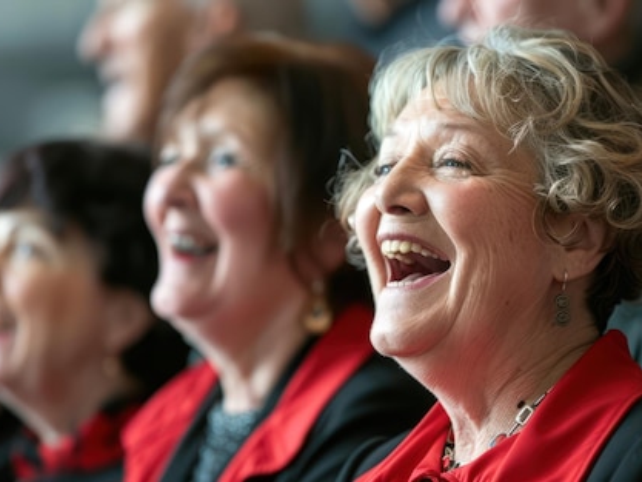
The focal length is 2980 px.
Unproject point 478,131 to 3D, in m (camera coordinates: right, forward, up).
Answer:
(0.21, 3.93, 0.14)

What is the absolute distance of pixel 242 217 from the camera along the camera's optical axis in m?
5.17

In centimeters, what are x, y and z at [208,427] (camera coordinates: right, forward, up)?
(-20, 530, -33)

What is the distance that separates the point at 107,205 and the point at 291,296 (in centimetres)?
98

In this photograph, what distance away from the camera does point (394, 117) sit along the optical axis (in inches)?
167

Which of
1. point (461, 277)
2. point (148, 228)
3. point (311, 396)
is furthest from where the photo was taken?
point (148, 228)

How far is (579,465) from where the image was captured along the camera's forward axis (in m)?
3.46

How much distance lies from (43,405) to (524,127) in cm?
250

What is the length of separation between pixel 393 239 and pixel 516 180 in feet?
0.63

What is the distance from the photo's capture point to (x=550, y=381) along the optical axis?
3845mm

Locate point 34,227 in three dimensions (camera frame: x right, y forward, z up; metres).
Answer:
(-0.59, 6.10, 0.03)

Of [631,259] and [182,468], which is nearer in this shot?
[631,259]

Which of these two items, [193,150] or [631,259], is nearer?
[631,259]

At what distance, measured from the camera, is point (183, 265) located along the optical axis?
5.28 metres

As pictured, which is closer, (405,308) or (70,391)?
(405,308)

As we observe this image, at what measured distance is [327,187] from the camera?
498 cm

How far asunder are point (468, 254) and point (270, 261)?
144 cm

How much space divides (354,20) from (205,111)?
4.15m

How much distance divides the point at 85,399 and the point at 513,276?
250cm

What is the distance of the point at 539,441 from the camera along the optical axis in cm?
353

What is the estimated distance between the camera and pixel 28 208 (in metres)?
6.13

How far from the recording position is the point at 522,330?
3874 millimetres

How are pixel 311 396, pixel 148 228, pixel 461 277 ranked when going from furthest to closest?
1. pixel 148 228
2. pixel 311 396
3. pixel 461 277
